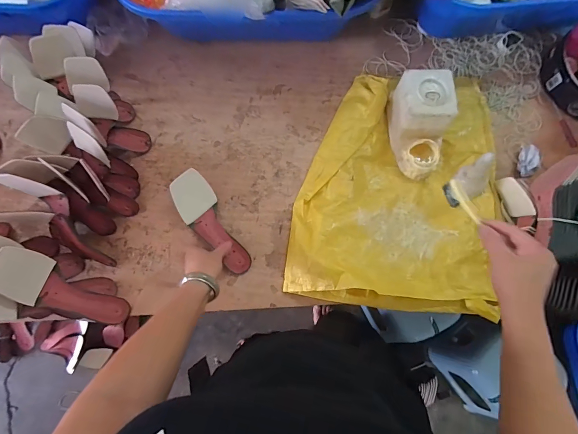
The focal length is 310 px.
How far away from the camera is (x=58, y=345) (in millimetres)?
1259

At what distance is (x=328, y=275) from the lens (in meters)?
0.597

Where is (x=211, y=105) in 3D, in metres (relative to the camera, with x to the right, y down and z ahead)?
(-0.194, -0.278, 0.775)

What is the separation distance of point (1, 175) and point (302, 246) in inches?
21.72

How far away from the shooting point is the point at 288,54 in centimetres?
79.9

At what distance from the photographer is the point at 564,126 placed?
2.524 ft

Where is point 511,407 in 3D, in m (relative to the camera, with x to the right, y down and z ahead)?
(0.247, 0.212, 0.346)

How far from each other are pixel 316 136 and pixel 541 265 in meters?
0.517

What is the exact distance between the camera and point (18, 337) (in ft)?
4.064

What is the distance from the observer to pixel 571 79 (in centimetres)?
72.9

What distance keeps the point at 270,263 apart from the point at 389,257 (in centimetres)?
25.3

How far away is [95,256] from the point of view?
25.52 inches

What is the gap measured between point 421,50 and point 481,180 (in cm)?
40.7

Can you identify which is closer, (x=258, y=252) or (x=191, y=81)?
(x=258, y=252)

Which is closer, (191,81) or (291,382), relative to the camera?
(291,382)

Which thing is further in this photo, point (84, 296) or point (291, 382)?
point (84, 296)

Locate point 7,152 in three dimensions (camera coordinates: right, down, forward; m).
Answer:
(-0.678, -0.155, 0.747)

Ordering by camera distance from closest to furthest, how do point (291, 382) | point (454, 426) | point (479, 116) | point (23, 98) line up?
point (291, 382), point (23, 98), point (479, 116), point (454, 426)

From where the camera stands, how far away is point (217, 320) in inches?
52.53

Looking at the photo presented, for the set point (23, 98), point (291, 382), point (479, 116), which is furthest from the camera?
point (479, 116)

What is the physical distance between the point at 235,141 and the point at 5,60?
486 millimetres

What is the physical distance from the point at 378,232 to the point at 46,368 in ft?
4.793

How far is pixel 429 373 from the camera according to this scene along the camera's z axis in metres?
1.176
